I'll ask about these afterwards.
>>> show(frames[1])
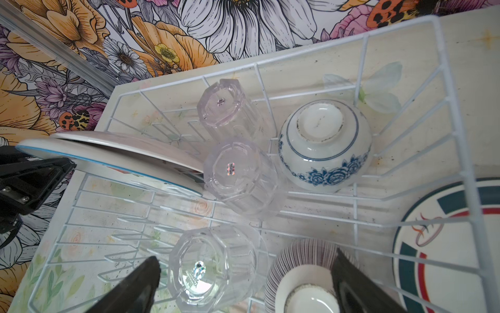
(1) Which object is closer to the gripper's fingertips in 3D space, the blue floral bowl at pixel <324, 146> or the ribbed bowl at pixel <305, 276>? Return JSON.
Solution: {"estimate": "ribbed bowl"}
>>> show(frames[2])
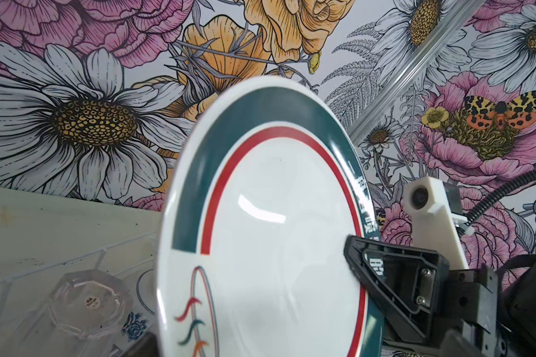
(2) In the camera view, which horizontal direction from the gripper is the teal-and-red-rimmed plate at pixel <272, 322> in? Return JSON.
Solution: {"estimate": "left"}
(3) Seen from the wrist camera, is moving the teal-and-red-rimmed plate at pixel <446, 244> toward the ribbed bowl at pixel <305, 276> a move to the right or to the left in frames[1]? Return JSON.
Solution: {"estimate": "left"}
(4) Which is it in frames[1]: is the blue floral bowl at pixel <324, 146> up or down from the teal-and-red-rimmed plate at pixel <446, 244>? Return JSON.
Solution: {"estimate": "up"}
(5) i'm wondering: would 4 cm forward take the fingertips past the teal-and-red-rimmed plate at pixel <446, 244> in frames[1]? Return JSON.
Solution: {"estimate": false}
